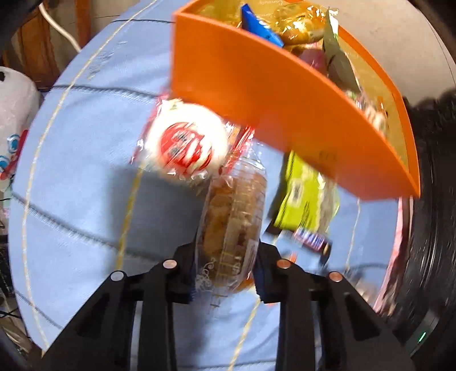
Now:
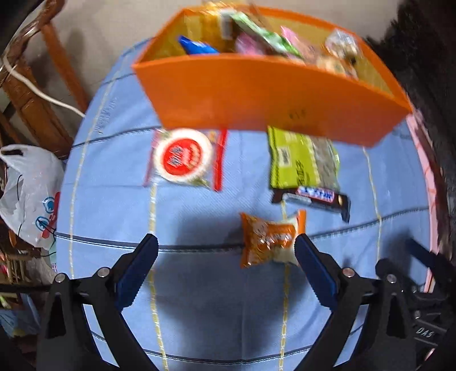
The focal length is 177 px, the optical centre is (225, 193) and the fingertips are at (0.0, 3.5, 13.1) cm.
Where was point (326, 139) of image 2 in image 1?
[334, 183]
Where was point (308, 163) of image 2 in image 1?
[314, 207]
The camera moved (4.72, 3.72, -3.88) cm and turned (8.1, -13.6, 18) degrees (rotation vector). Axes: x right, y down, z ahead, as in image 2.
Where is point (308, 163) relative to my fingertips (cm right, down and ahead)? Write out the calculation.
In image 1: (314, 207)
Lens distortion: small
Corrected for the turn = (314, 207) rotated by (-8.1, 13.6, -18) degrees = (380, 196)
Shift in x = 380 - 308 = 72 px
Pixels from centre = 380 - 225 = 155 px
Depth = (focal length * move right - pixels from centre * move ahead) / shift = (177 * 4.72 - 155 * (-3.88)) / 72 = (835.44 - (-601.4)) / 72 = 1436.84 / 72 = 20.0 cm
Right of the camera ≈ 10.3 cm
Down from the camera ≈ -3.7 cm
Offset = (right, down, depth) - fingertips = (10.3, -3.7, 20.0) - (0.0, 3.5, 13.1) = (10.3, -7.2, 6.9) cm
Would closing now pinch that exact spot? no
